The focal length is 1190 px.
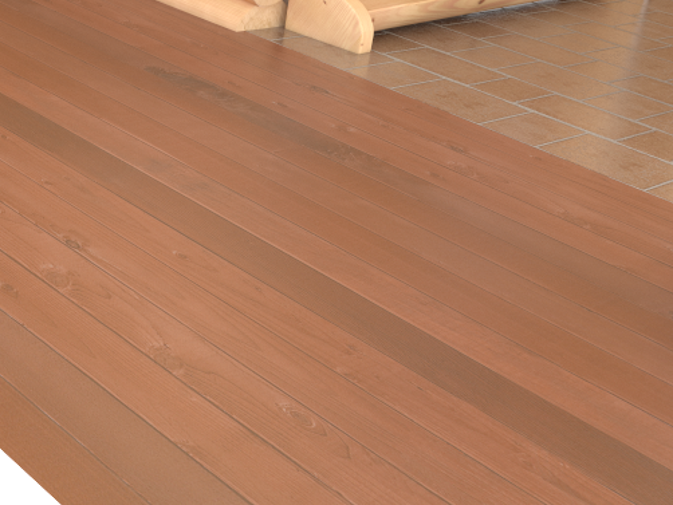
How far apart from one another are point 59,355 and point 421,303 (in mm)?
1152

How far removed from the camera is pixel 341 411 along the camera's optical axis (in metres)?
3.01

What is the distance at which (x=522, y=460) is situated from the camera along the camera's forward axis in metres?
2.95

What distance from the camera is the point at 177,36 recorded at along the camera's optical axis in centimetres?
591

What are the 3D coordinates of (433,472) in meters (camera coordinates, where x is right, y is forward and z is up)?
(0.23, 2.84, -0.52)

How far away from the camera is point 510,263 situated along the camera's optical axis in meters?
4.01

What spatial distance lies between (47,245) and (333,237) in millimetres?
956

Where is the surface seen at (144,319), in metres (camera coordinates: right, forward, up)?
(-0.53, 3.26, -0.19)

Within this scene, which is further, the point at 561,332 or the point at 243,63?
the point at 243,63

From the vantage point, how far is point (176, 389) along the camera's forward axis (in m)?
2.97

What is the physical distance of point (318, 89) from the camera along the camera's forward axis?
17.9 ft

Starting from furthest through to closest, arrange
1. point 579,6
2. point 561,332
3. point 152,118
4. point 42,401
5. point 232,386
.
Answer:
1. point 579,6
2. point 152,118
3. point 561,332
4. point 232,386
5. point 42,401

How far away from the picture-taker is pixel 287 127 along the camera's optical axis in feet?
16.1

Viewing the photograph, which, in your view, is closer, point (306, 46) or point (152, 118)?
point (152, 118)

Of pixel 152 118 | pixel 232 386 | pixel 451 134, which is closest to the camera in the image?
pixel 232 386

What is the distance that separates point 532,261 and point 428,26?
3.12 meters

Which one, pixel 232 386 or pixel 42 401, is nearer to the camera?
pixel 42 401

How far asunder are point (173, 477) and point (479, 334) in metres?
1.20

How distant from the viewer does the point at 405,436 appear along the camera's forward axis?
2.96 meters

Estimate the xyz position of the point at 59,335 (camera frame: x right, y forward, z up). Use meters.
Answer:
(-0.73, 3.11, -0.22)

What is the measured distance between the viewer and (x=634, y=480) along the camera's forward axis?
2956 millimetres

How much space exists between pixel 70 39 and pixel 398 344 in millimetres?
2943

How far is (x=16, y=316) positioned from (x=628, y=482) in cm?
162
